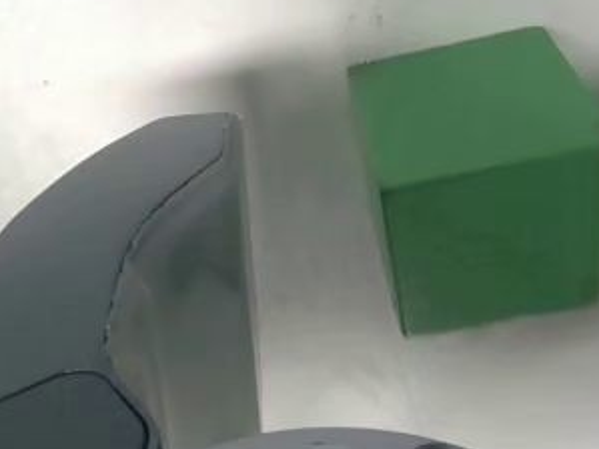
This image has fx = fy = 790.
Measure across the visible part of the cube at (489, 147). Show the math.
Actual size ≈ 5.3 cm
Opposite edges: (469, 41), (522, 312)
Apparent size = √((522 − 469)² + (312 − 41)²) = 276 px
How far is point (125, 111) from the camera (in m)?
0.164
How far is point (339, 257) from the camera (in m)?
0.193
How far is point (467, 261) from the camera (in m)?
0.139
